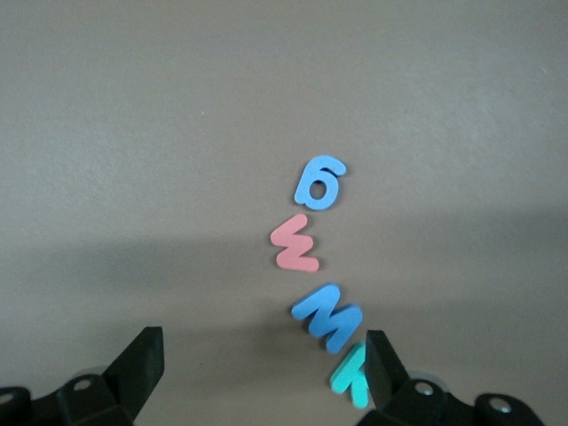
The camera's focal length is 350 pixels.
How much distance separates the camera from the blue letter at pixel column 342, row 323? No need to be exact.
Answer: 206 mm
Relative to my gripper, is the blue letter at pixel column 342, row 323 on the left or the right?
Answer: right
